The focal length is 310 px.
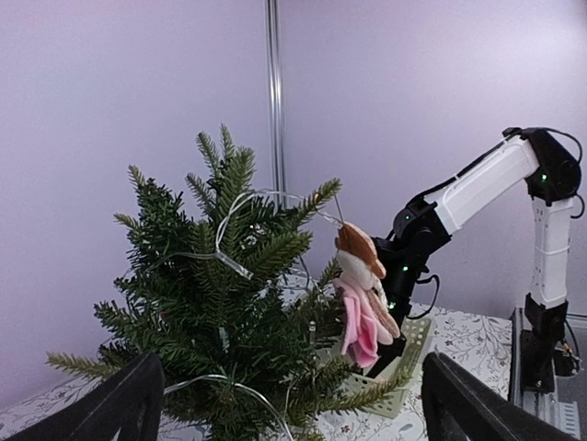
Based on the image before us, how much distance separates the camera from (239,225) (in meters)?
0.213

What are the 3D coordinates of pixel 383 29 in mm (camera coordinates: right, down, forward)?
(238, -504, 700)

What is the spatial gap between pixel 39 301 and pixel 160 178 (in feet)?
1.233

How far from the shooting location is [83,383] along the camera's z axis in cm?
46.7

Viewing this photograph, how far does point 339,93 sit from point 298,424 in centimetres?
80.6

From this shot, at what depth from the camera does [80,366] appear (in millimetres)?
175

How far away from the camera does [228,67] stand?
771 millimetres

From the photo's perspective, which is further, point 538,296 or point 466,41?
point 466,41

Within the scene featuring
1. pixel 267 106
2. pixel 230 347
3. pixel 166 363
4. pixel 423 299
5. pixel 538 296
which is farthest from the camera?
pixel 267 106

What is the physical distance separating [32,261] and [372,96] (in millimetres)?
865

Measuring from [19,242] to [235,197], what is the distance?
50.3 cm

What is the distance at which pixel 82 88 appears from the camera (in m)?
0.475

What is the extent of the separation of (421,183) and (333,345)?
0.621 m

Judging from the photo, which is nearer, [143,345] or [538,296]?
[143,345]

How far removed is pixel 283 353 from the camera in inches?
7.29

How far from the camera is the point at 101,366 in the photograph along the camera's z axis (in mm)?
190

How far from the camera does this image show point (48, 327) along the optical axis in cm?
45.8

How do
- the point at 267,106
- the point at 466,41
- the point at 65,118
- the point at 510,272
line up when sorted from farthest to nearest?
1. the point at 267,106
2. the point at 510,272
3. the point at 466,41
4. the point at 65,118

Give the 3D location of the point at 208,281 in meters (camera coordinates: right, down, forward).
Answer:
(-0.057, 0.041, 0.202)

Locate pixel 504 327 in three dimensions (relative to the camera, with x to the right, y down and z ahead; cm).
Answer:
(49.5, 25.2, 59.3)

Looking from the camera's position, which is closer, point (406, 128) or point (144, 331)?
point (144, 331)

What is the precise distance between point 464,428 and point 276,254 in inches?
6.34

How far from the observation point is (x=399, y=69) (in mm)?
708
